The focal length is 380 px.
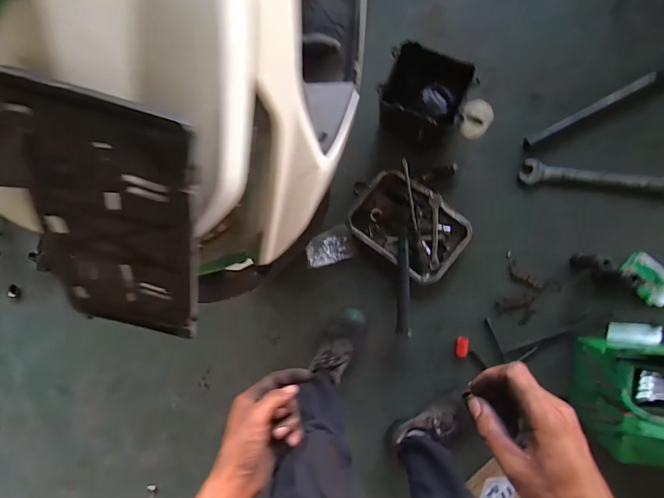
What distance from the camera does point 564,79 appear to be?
2.947ft

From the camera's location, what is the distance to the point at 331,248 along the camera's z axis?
41.50 inches

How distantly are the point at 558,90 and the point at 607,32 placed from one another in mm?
141

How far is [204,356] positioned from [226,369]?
0.077 meters

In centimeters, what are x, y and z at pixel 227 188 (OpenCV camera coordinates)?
(-9.7, -5.6, 34.9)

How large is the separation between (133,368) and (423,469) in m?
0.885

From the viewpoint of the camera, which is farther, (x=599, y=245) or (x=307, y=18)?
(x=599, y=245)

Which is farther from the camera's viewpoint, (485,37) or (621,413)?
(485,37)

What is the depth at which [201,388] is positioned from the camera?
3.660 feet

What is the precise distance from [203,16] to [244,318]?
3.017ft

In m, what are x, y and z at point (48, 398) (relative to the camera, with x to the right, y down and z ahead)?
(-0.898, 0.474, 1.190)

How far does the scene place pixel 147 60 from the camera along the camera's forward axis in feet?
0.899

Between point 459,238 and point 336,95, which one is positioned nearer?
point 336,95

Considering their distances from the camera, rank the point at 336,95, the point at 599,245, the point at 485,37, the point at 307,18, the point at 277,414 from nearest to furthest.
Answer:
the point at 277,414 → the point at 336,95 → the point at 307,18 → the point at 599,245 → the point at 485,37

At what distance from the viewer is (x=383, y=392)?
1.042 meters

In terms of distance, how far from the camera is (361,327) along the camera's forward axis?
105.1 cm

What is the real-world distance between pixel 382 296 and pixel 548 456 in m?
0.736

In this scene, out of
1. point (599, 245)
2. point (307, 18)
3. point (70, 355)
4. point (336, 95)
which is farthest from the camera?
point (70, 355)

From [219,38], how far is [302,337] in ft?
2.981

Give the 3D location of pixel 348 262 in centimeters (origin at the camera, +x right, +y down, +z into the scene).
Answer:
(4.6, 3.9, 105.1)

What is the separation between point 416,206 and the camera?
0.986 meters

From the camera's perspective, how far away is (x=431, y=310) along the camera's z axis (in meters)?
1.020

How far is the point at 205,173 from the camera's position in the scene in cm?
32.4
